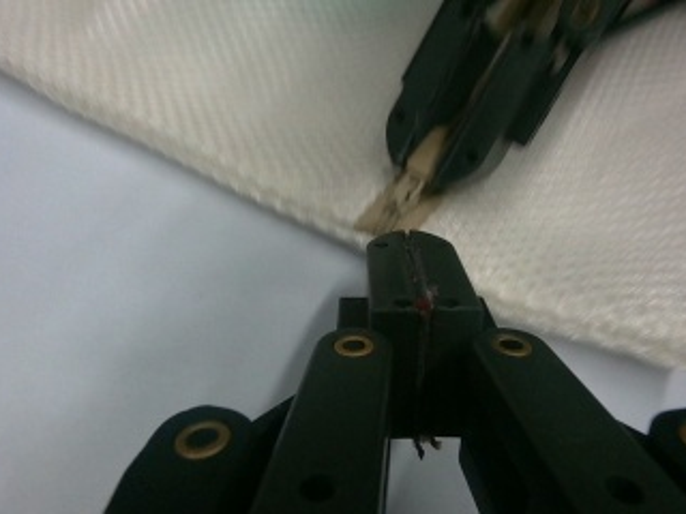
Compute the depth of the surface at column 359, row 193 in camera coordinates.
a: 18.3 cm b: 12.9 cm
Answer: b: 12.9 cm
Compute the depth of the surface at column 549, row 358 in camera coordinates.
a: 3.0 cm b: 14.0 cm c: 6.5 cm d: 30.3 cm
Answer: c: 6.5 cm
Compute the depth of the surface at column 80, row 407 in camera coordinates.
a: 10.5 cm b: 6.1 cm
Answer: a: 10.5 cm
Compute the depth of the surface at column 277, row 135 in camera coordinates.
a: 14.2 cm b: 8.9 cm
Answer: a: 14.2 cm
Compute the depth of the surface at column 352, row 125 in camera coordinates.
a: 23.0 cm b: 14.3 cm
Answer: b: 14.3 cm
Compute the depth of the surface at column 284, row 159 in camera coordinates.
a: 7.3 cm b: 13.7 cm
Answer: b: 13.7 cm
Straight-line distance, the surface at column 277, row 135 to the surface at column 359, row 193?
a: 3.3 cm b: 7.0 cm
Answer: a: 3.3 cm
